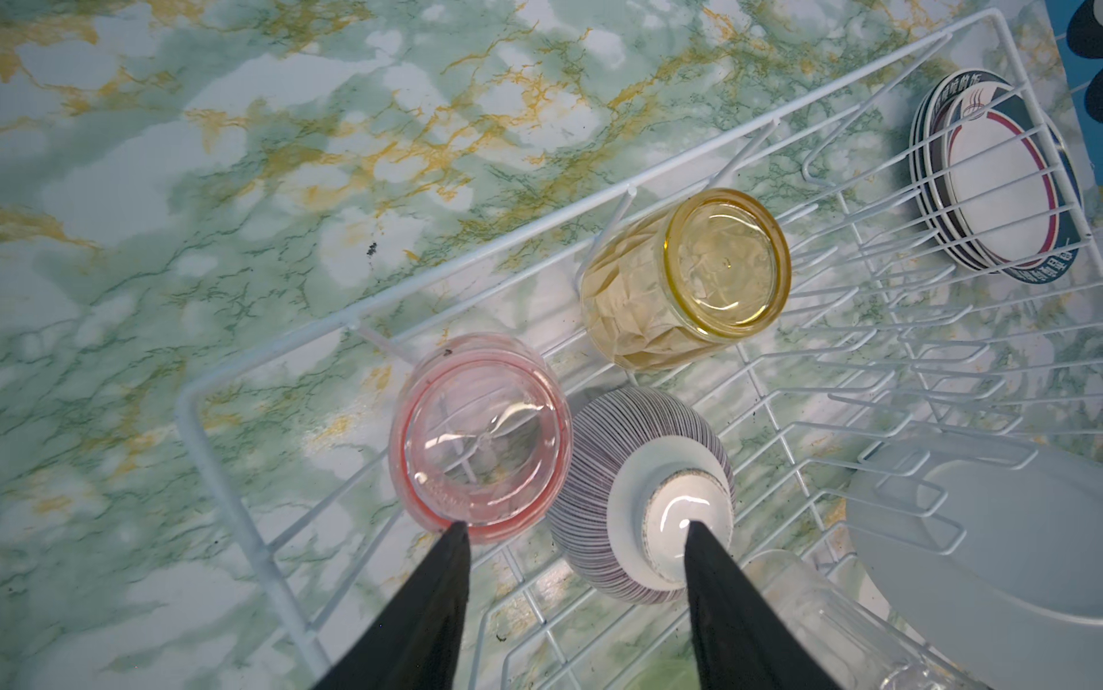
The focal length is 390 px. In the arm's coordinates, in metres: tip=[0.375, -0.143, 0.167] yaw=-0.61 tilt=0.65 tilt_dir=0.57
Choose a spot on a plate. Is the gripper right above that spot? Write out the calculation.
Plate: pixel (1005, 602)
Where the gripper would land: (537, 492)
Offset right in the picture ≈ 0.264 m
Offset up in the picture ≈ -0.081 m
Picture right, in the arm's axes = (cos(yaw), sin(yaw)) = (cos(-0.61), sin(-0.61)) = (0.820, -0.573)
Picture up, in the arm's axes = (-sin(yaw), cos(yaw)) = (0.573, 0.820)
Move = offset right × picture right + offset up × picture up = 0.264 × (0.820, -0.573) + (-0.081) × (0.573, 0.820) = (0.170, -0.218) m
New position = tip + move = (0.375, -0.143) + (0.170, -0.218) = (0.545, -0.361) m
Length of the move = √(0.170² + (-0.218)²) = 0.276 m
Lined up (within 0.02 m)? 0.276 ≥ 0.02, so no
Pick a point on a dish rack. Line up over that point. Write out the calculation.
Dish rack: pixel (905, 346)
Where the gripper would land: (537, 492)
Offset right in the picture ≈ 0.355 m
Offset up in the picture ≈ 0.059 m
Picture right, in the arm's axes = (cos(yaw), sin(yaw)) = (cos(-0.61), sin(-0.61)) = (0.820, -0.573)
Picture up, in the arm's axes = (-sin(yaw), cos(yaw)) = (0.573, 0.820)
Move = offset right × picture right + offset up × picture up = 0.355 × (0.820, -0.573) + 0.059 × (0.573, 0.820) = (0.325, -0.155) m
New position = tip + move = (0.375, -0.143) + (0.325, -0.155) = (0.700, -0.298) m
Length of the move = √(0.325² + (-0.155)²) = 0.360 m
Lined up to begin with (within 0.02 m)? 0.360 ≥ 0.02, so no
